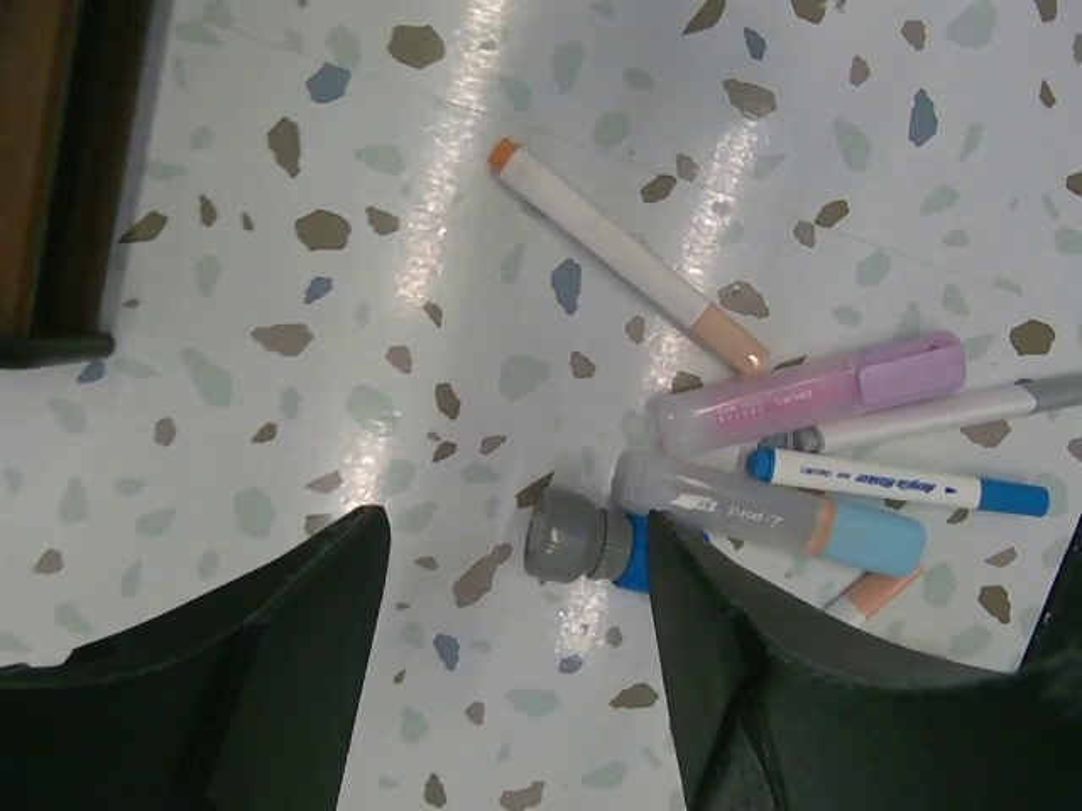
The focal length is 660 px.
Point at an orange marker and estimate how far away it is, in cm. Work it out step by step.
Position in the image: (550, 195)
Opposite edges: (494, 150), (763, 369)
Span in pixels = sqrt((763 - 494)^2 + (369 - 150)^2) = 347 px
Actual span ≈ 12.3 cm
Depth = focal length * actual span / span in pixels = 660 * 12.3 / 347 = 23.4 cm
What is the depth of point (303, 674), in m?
0.10
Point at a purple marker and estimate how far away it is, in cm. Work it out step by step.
Position in the image: (922, 367)
Opposite edges: (660, 430), (962, 358)
Span in pixels = sqrt((962 - 660)^2 + (430 - 358)^2) = 310 px
Actual span ≈ 11.4 cm
Depth = focal length * actual span / span in pixels = 660 * 11.4 / 310 = 24.3 cm
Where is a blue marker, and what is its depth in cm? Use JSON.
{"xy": [795, 468], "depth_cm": 24.6}
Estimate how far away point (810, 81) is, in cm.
23.8
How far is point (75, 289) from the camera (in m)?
0.21
